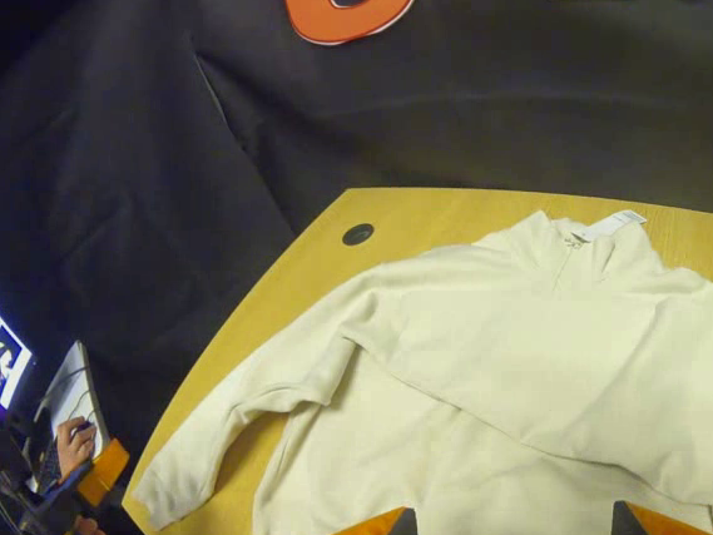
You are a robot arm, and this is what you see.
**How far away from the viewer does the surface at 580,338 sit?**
~32.9 cm

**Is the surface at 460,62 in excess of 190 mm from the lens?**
yes

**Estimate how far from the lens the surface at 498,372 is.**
~34.4 cm

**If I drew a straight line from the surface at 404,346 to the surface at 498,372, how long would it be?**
~11.6 cm

